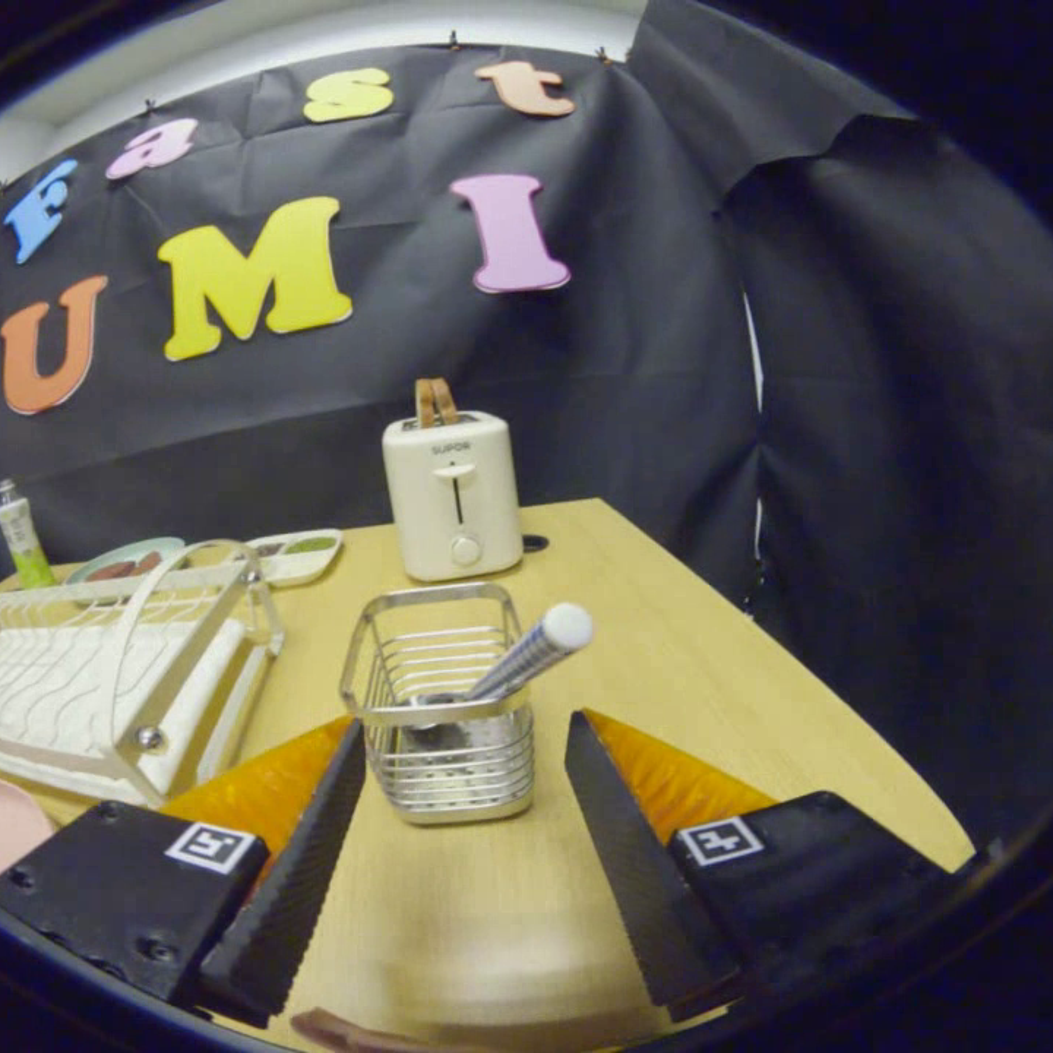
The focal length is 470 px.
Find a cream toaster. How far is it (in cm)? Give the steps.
Position in the image: (448, 458)
Edge pixels: (392, 504), (515, 485)
Apparent size = sqrt((515 - 392)^2 + (504 - 485)^2) = 124 px
Actual size: about 11.8 cm
Depth = focal length * actual size / apparent size = 470 * 11.8 / 124 = 44.7 cm
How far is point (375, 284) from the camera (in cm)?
67.2
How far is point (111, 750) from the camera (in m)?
0.137
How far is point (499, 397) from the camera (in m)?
0.745
